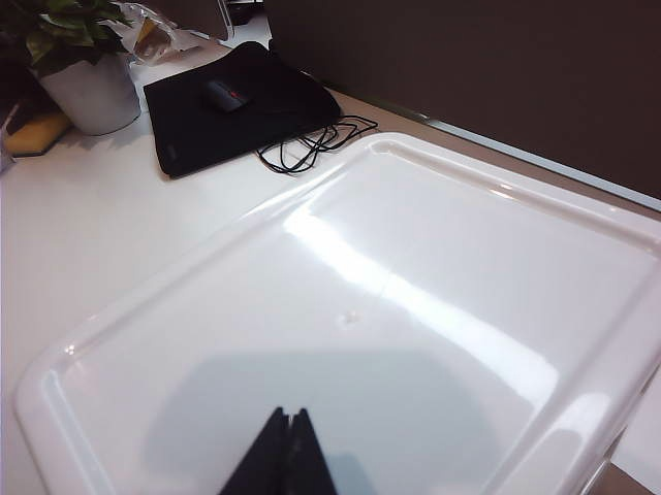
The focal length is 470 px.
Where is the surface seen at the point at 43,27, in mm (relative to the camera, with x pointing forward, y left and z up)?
(657, 410, 307)

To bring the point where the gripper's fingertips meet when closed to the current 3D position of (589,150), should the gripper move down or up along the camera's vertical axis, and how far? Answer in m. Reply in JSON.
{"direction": "up", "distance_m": 0.134}

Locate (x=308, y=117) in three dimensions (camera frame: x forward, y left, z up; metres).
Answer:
(0.698, 0.042, 0.192)

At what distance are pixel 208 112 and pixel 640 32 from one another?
1.945ft

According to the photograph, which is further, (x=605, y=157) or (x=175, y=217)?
(x=175, y=217)

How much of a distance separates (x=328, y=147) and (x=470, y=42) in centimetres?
23.2

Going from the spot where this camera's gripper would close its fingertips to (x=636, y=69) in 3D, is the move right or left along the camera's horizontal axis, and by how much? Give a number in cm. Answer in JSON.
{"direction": "right", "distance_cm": 26.0}

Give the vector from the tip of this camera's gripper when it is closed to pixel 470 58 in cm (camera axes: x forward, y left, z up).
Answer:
(42.2, -15.6, 24.3)

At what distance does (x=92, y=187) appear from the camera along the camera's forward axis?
0.705 meters

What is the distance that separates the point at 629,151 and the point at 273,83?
0.549 metres

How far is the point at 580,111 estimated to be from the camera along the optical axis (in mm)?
456

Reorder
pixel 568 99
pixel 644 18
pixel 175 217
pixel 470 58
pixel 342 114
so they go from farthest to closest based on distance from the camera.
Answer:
pixel 342 114, pixel 175 217, pixel 470 58, pixel 568 99, pixel 644 18

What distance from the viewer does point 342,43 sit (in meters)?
0.679

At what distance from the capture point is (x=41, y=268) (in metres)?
0.587

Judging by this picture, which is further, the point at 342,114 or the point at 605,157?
the point at 342,114

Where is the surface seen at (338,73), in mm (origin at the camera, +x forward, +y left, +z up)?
(731, -3, 268)

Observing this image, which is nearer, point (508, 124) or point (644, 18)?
point (644, 18)

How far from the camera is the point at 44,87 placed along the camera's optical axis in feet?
2.490

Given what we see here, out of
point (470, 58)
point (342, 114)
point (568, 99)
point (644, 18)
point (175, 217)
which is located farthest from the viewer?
point (342, 114)

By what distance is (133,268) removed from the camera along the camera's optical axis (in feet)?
1.820

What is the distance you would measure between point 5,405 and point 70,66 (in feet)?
1.686

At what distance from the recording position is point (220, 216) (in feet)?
1.957

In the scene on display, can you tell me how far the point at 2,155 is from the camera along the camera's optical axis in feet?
2.604

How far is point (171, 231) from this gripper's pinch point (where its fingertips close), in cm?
53.8

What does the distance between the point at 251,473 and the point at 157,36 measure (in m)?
1.150

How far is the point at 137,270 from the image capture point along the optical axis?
0.550 m

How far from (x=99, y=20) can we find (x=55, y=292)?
41.6 centimetres
